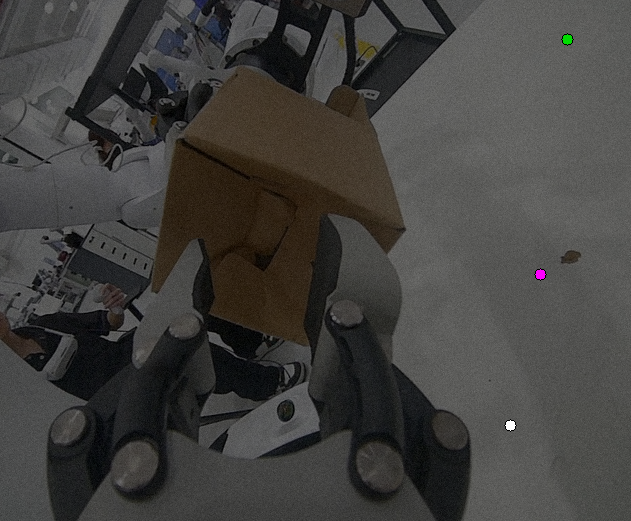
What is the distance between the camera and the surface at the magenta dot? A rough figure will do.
12 inches
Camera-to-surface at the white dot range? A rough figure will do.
11 inches
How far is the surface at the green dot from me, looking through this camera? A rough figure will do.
14 inches
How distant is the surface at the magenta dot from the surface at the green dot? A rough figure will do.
11 inches
